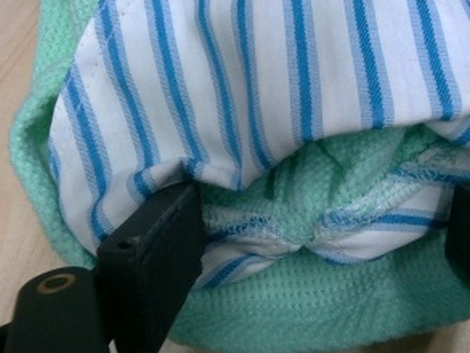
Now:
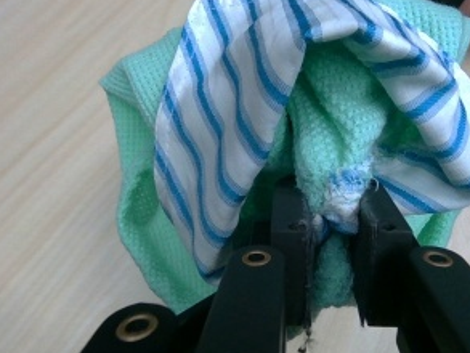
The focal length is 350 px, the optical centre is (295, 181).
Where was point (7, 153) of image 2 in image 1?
out of view
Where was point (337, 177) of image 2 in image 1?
moved
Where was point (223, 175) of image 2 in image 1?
moved
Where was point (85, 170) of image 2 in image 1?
out of view
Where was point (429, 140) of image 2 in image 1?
moved
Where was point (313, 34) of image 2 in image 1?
moved
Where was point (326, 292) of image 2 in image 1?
moved
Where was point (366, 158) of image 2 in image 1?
moved
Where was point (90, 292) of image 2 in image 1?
out of view
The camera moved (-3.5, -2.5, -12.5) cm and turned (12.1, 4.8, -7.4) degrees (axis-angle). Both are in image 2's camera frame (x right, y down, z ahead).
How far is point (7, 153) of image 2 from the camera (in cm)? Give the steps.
Match in image 1: out of view, so can't triangulate
Depth by eye: about 23.3 cm
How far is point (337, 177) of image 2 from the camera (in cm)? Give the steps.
Match in image 1: it moved, so can't triangulate
Depth by eye: about 9.0 cm
